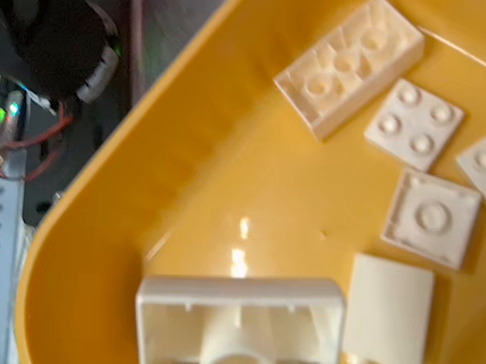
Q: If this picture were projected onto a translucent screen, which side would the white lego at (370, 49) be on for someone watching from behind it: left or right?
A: Left
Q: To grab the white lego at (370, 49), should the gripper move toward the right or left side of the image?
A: Right
